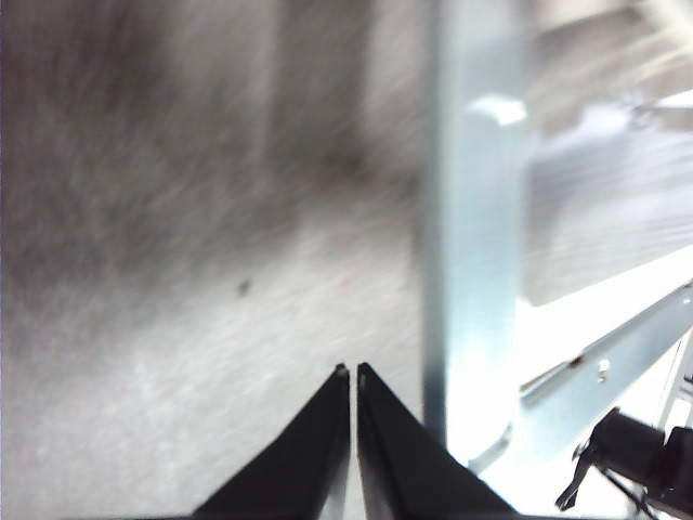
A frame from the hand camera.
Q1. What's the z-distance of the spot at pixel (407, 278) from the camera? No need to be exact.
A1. Its depth is about 20 centimetres.

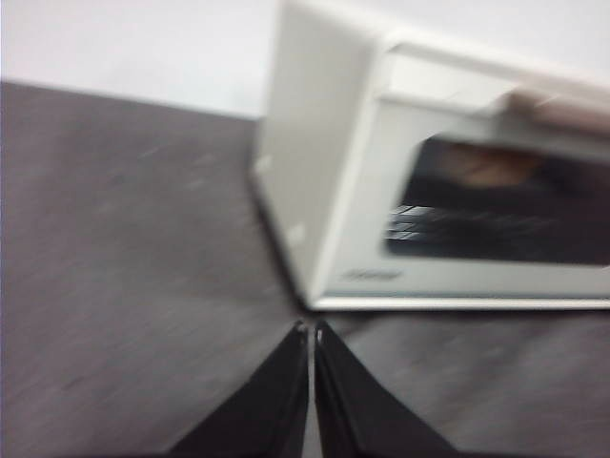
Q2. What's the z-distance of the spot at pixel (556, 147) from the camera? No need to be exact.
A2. Its depth is about 27 centimetres.

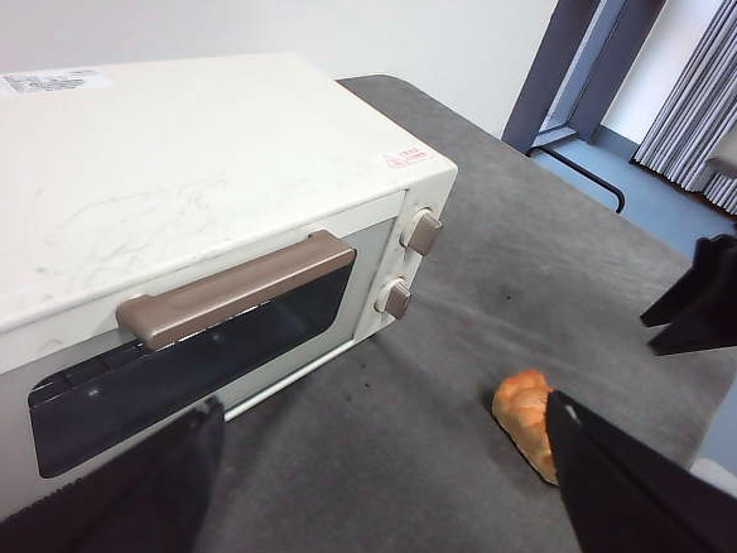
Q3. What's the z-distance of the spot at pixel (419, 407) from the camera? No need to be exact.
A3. Its depth is about 53 centimetres.

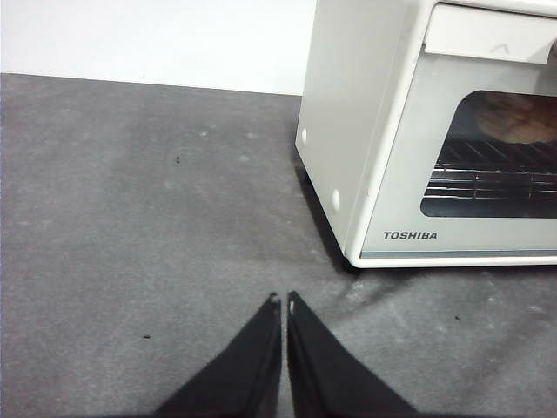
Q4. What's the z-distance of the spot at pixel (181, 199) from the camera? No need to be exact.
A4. Its depth is about 38 centimetres.

